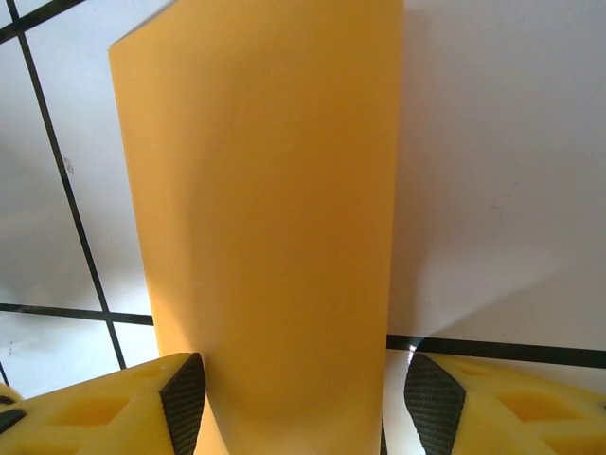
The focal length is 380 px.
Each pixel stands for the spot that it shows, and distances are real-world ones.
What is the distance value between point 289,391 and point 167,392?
0.108ft

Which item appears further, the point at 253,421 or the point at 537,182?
the point at 253,421

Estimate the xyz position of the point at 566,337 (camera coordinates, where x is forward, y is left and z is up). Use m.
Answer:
(0.074, -0.053, -0.021)

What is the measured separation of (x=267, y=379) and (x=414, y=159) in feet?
0.211

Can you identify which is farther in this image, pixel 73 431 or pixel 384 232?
pixel 384 232

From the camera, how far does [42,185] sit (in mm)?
134

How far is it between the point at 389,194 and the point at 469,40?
0.103 ft

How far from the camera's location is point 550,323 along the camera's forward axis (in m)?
0.075

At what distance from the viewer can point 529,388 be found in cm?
6.9

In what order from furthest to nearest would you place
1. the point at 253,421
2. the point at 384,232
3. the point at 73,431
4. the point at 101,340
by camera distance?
the point at 101,340, the point at 253,421, the point at 384,232, the point at 73,431

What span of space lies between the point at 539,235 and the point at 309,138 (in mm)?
48

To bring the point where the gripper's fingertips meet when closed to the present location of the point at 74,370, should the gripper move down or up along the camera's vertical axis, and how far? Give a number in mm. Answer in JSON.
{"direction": "down", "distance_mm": 26}

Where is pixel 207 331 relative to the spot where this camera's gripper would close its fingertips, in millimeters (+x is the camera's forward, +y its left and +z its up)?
(12, 29, 6)

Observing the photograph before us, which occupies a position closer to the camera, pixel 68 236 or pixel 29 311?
pixel 68 236

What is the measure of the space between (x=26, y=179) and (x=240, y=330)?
0.348 feet

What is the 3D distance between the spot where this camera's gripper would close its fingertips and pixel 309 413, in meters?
0.012

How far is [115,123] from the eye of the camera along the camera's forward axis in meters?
0.110

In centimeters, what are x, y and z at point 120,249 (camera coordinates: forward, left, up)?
(12.5, 6.1, -0.6)

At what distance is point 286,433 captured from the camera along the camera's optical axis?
0.326 ft

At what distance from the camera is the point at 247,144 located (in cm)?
8.2

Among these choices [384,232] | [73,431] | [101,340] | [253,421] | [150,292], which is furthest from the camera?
[101,340]

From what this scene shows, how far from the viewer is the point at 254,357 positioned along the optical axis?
0.313 feet

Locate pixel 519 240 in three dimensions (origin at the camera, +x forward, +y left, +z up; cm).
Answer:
(7.3, -4.3, -0.2)

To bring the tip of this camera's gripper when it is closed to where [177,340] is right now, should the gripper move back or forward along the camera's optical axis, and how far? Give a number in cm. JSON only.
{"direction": "forward", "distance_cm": 2.4}

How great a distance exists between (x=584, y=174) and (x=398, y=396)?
0.213 feet

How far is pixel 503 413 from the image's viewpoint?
6.1 centimetres

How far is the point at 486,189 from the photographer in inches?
2.87
